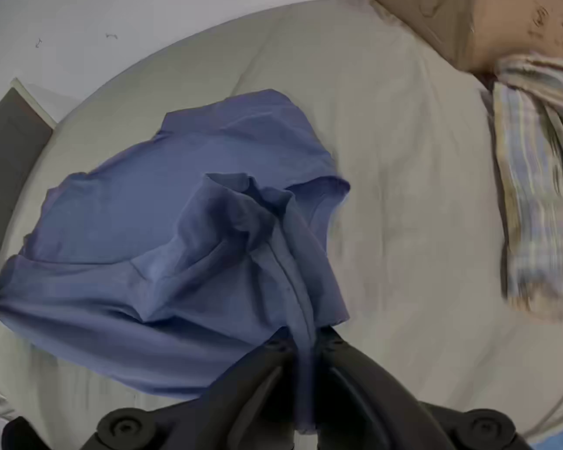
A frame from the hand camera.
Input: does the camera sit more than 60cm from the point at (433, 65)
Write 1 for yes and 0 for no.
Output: 0
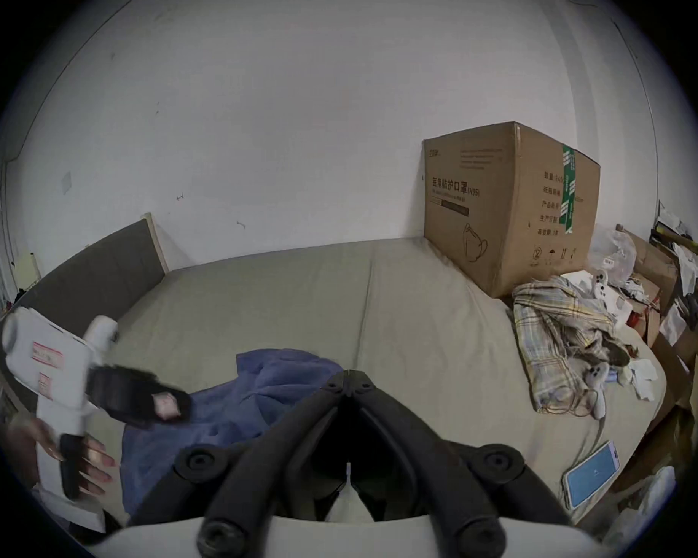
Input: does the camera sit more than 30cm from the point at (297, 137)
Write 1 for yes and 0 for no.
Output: 1
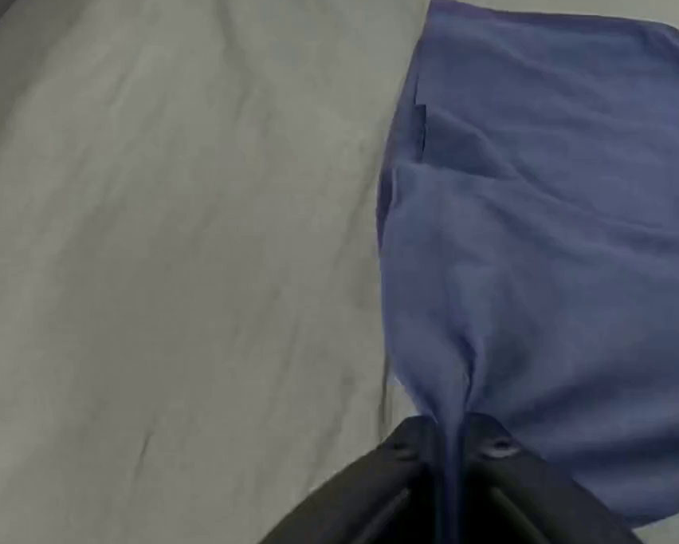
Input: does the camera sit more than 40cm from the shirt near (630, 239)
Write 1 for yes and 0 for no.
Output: 0
